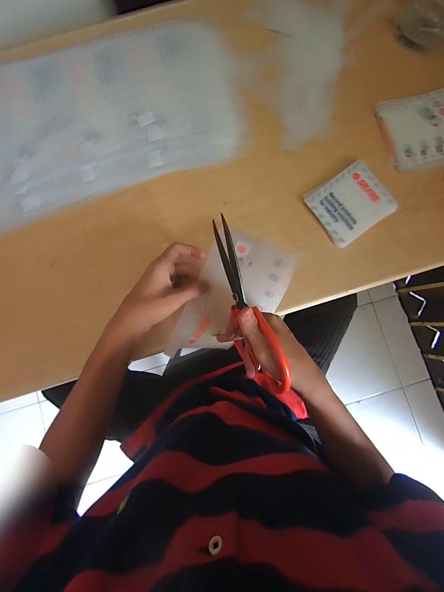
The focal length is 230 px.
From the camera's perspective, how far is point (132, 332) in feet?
0.895

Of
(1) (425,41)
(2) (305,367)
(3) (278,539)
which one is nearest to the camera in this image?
(3) (278,539)

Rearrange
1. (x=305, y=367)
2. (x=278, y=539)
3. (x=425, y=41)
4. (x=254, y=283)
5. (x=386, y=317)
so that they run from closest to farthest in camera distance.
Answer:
(x=278, y=539), (x=305, y=367), (x=254, y=283), (x=425, y=41), (x=386, y=317)

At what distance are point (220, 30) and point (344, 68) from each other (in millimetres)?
218

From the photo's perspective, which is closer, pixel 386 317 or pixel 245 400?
pixel 245 400

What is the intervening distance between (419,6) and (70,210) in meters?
0.652

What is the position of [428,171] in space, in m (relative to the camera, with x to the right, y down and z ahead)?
(0.326, -0.197, 0.370)

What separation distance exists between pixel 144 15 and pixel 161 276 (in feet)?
1.614

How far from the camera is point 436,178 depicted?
1.216 feet

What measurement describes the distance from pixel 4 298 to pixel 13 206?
5.80 inches

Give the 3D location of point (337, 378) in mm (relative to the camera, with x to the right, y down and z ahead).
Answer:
(556, 396, 1127)

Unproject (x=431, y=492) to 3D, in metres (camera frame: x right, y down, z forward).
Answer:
(0.237, 0.222, 0.266)

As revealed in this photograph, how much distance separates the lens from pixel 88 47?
404mm

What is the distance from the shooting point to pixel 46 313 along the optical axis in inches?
14.48

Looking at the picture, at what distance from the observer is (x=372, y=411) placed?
43.69 inches

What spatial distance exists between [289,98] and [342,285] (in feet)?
1.041

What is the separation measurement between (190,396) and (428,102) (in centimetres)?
64.1

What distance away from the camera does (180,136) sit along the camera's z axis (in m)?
0.381

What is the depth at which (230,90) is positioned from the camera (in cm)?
38.6

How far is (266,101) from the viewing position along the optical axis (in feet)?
1.257

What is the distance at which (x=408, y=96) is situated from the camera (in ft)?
1.238

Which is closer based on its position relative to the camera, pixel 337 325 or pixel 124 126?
pixel 124 126

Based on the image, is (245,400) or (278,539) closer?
(278,539)
